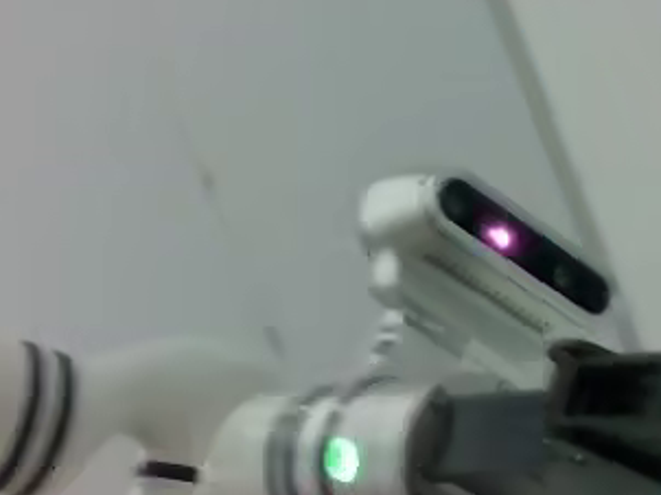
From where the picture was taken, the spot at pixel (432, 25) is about 130 cm away.
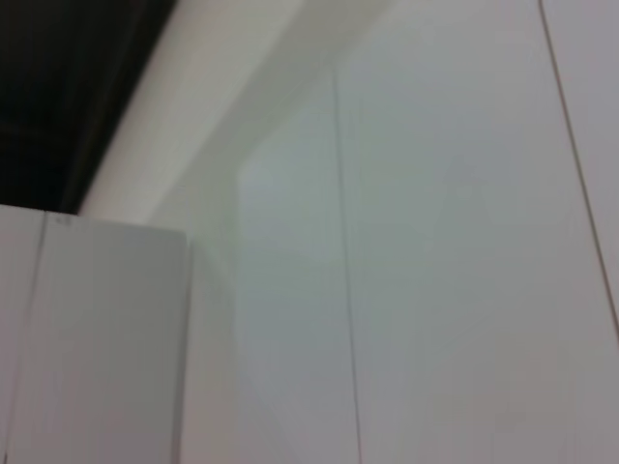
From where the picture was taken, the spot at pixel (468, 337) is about 57 cm away.
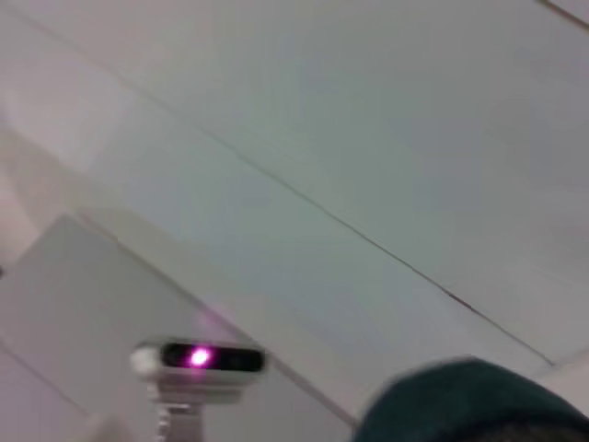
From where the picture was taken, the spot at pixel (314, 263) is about 76 cm away.
